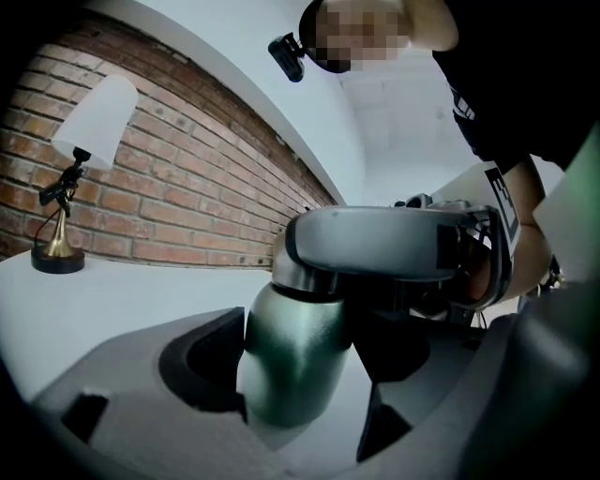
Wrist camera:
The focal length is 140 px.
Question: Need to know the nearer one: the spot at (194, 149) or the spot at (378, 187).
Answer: the spot at (194, 149)

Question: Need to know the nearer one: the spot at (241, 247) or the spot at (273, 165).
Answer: the spot at (241, 247)

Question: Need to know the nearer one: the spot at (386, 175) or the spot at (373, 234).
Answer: the spot at (373, 234)

